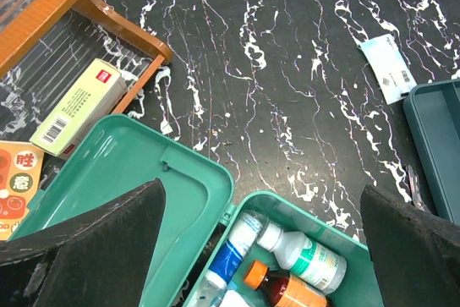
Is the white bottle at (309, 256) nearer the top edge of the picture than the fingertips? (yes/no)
No.
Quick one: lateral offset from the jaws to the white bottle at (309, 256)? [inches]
Roughly 2.0 inches right.
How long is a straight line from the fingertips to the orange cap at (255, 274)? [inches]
Approximately 9.3 inches.
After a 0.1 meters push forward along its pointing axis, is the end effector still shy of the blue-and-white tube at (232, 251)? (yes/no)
no
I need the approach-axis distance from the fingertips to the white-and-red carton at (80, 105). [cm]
Still 17.7 centimeters.
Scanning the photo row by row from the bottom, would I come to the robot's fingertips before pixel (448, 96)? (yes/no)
Yes.
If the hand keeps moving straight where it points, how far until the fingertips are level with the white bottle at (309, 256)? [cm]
It's 6.1 centimeters.
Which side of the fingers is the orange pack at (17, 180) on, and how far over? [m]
Around 0.272 meters left.
